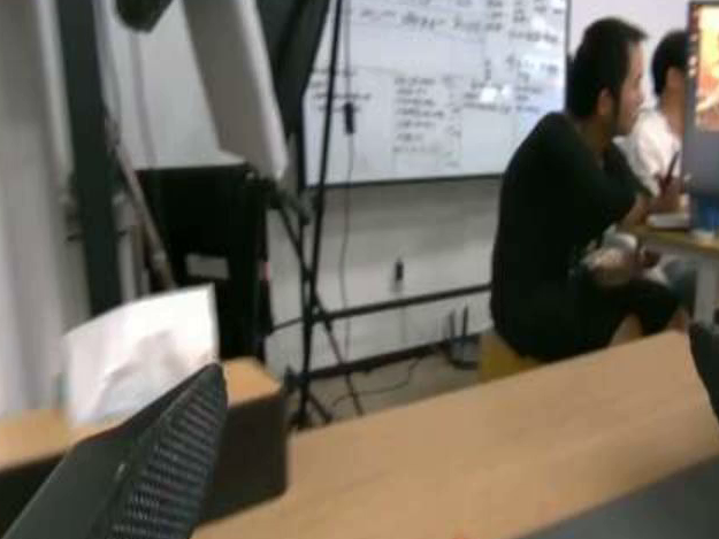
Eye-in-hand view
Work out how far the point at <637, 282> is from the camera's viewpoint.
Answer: 1.70 m
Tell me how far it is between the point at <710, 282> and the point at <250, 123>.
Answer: 1.14 m
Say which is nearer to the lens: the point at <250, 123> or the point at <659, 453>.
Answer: the point at <659, 453>
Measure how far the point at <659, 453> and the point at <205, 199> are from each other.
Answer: 2.28 m
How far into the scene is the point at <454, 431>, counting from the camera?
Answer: 0.60 m
